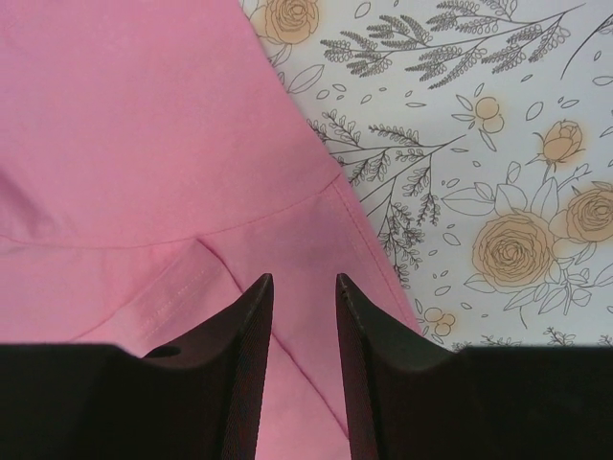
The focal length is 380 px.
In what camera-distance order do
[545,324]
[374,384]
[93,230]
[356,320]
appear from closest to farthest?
1. [374,384]
2. [356,320]
3. [545,324]
4. [93,230]

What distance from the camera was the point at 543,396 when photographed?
0.103 ft

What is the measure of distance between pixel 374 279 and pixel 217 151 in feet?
0.350

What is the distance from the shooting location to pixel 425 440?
0.149 feet

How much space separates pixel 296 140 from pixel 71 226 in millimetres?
142

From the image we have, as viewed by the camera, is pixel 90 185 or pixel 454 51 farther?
pixel 90 185

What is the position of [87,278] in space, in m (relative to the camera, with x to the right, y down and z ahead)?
(-0.131, 0.026, 0.224)

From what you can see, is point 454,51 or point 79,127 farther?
point 79,127

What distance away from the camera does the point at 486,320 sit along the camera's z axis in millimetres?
197

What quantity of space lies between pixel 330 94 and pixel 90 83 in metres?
0.129

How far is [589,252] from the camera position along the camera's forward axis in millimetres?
184

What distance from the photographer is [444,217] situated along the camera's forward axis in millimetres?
190

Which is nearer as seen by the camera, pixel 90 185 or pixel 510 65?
pixel 510 65

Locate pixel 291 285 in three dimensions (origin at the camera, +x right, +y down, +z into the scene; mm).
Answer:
(-8, 28, 207)

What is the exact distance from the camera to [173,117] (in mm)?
198

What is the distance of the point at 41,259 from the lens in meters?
0.225

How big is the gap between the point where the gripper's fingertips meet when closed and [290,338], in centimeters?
7.5

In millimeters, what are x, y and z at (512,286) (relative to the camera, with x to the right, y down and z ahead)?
(106, 27, 192)

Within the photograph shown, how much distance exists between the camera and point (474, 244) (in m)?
0.191

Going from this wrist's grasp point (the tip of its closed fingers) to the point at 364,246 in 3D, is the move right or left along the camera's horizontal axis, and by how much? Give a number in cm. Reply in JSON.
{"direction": "right", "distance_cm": 3.2}

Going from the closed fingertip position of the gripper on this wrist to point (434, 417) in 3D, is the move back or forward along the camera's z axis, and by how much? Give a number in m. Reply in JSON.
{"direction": "back", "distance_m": 0.107}

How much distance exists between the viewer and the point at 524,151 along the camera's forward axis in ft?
0.587

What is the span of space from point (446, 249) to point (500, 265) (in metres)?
0.028

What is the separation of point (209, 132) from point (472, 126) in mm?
132

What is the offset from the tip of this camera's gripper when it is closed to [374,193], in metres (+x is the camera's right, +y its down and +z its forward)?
(0.036, -0.040, 0.043)

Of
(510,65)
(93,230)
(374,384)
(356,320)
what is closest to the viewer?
(374,384)

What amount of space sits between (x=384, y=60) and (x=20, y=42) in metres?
0.194
